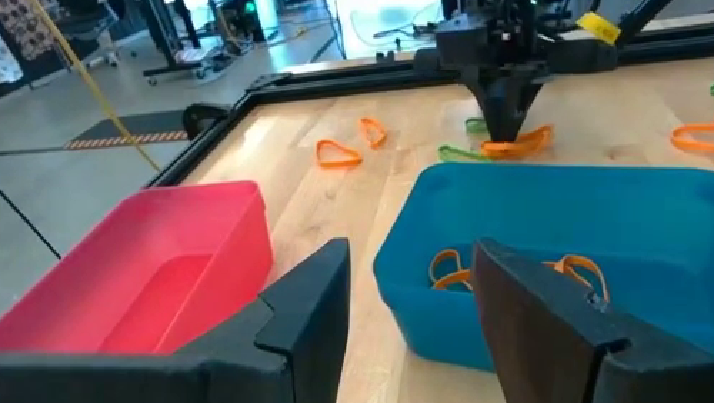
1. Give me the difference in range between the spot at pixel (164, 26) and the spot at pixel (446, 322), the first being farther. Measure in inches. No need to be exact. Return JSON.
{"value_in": 155}
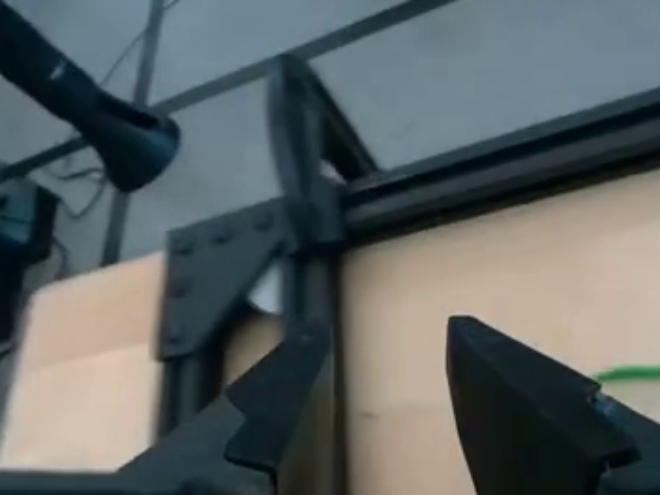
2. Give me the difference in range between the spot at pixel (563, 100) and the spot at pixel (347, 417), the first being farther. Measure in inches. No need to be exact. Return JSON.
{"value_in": 37}
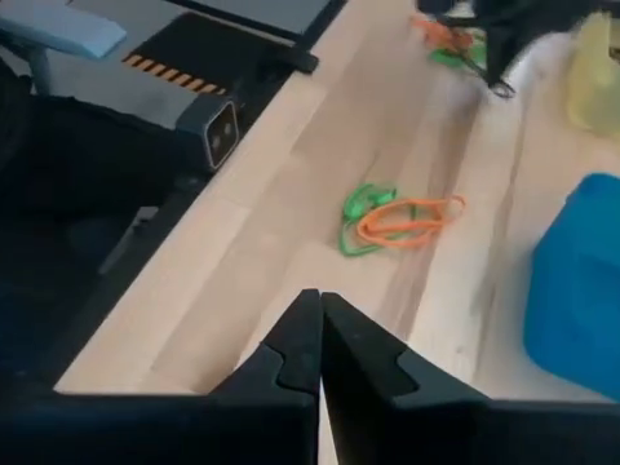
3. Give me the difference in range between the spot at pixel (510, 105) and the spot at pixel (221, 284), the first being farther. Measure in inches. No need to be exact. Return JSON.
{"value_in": 6}
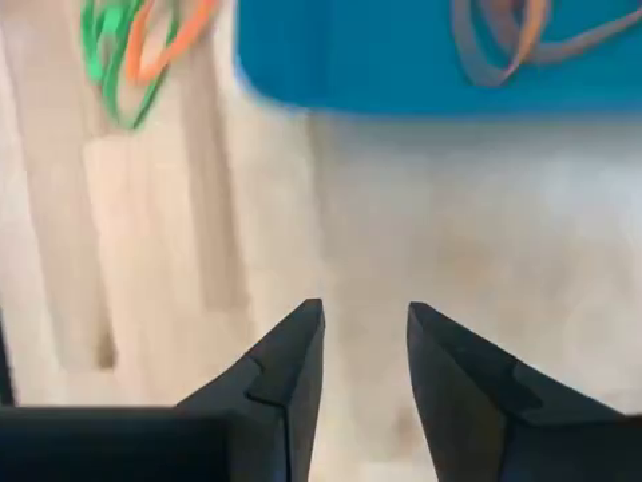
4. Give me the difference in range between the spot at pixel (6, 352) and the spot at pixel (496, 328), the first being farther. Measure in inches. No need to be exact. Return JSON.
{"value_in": 4}
